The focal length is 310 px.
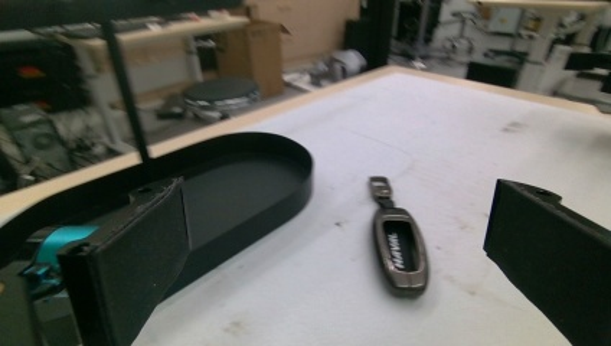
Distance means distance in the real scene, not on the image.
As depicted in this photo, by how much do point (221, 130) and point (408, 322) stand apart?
403 mm

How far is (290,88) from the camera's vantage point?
2661 millimetres

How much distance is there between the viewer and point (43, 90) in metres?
2.058

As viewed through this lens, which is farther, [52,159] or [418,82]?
[52,159]

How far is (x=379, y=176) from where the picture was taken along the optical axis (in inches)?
13.77

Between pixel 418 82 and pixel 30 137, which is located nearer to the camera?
pixel 418 82

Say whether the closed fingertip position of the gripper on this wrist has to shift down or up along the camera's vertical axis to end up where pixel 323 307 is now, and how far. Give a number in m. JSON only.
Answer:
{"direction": "down", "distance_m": 0.088}

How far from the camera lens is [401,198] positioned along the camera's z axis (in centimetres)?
32.8

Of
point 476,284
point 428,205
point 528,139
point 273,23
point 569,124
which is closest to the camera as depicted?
point 476,284

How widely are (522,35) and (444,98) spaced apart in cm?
424.6

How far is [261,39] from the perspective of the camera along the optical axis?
221.5 cm

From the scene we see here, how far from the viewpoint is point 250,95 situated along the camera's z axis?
122.0cm

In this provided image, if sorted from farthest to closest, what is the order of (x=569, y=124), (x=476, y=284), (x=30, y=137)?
(x=30, y=137), (x=569, y=124), (x=476, y=284)

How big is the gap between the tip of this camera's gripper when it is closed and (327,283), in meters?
0.147

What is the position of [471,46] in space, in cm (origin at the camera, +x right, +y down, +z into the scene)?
(205.3, -156.1, 383.8)

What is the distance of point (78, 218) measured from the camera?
0.977 ft

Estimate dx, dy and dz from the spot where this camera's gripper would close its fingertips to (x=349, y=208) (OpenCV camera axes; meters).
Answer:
(0.034, 0.028, 0.202)

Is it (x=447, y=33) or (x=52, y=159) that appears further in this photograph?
(x=447, y=33)

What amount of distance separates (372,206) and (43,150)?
5.318 ft

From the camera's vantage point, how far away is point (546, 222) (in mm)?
74

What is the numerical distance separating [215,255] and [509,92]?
634 mm

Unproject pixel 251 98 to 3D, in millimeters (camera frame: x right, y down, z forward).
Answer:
(-212, -291, 1225)

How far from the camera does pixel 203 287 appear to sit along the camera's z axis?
23.6 centimetres

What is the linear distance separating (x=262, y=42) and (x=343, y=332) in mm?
2302

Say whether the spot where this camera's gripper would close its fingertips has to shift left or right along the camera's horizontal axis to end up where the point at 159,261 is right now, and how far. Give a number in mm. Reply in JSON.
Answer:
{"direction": "left", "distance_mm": 44}

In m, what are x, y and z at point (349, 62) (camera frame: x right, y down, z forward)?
(0.353, -0.893, 2.525)

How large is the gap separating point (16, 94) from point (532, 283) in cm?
274.8
